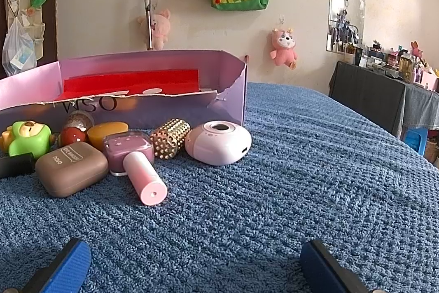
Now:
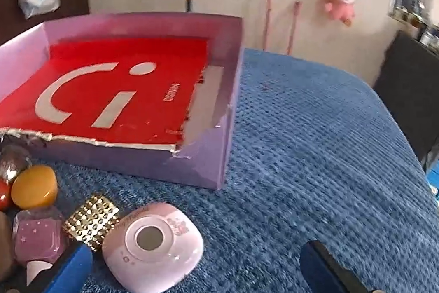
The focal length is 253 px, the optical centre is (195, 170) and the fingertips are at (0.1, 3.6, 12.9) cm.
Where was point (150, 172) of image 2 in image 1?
[196, 118]
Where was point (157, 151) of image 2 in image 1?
[207, 94]
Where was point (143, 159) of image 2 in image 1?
[194, 104]
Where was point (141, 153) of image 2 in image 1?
[195, 99]
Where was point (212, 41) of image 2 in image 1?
[201, 69]
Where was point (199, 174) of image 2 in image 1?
[229, 115]
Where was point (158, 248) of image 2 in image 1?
[228, 129]
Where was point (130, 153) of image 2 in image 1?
[187, 99]
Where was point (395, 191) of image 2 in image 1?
[354, 127]
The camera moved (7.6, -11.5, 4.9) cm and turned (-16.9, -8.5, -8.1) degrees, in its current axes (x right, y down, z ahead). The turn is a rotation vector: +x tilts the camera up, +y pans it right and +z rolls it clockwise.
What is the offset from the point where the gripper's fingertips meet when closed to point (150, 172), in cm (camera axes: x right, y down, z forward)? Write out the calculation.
In image 1: (196, 118)
Lens distortion: small
With the camera's turn undone = (196, 118) rotated by (16.9, 8.5, 8.1) degrees = (250, 35)
Shift in y = 35 - 172 = -137 px
Pixels from centre = 35 - 170 = -135 px
Depth = (focal length * move down - pixels from centre * move ahead) / shift = (253 * (-11.5) - (-135) * 4.9) / (-137) = (-2909.5 - (-661.5)) / (-137) = -2248 / (-137) = 16.4 cm
Right of the camera = (x - centre x) * depth / focal length = (150 - 195) * 16.4 / 253 = -2.9 cm
Down from the camera = (y - centre y) * depth / focal length = (172 - 170) * 16.4 / 253 = 0.1 cm
From the fingertips = (right, down, depth) - fingertips = (-2.9, 0.1, 16.4) - (0.1, 3.6, 12.9) = (-3.0, -3.5, 3.5) cm
Between the fingers? no
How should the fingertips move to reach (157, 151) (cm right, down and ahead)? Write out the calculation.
In image 1: (207, 94)
Lens distortion: small
With the camera's turn undone = (207, 94) rotated by (16.9, 8.5, 8.1) degrees = (269, 5)
Shift in y = 5 - 151 = -146 px
Pixels from centre = 5 - 170 = -165 px
Depth = (focal length * move down - pixels from centre * move ahead) / shift = (253 * (-11.5) - (-165) * 4.9) / (-146) = (-2909.5 - (-808.5)) / (-146) = -2101 / (-146) = 14.4 cm
Right of the camera = (x - centre x) * depth / focal length = (157 - 195) * 14.4 / 253 = -2.2 cm
Down from the camera = (y - centre y) * depth / focal length = (151 - 170) * 14.4 / 253 = -1.1 cm
From the fingertips = (right, down, depth) - fingertips = (-2.2, -1.1, 14.4) - (0.1, 3.6, 12.9) = (-2.3, -4.7, 1.5) cm
Between the fingers? no
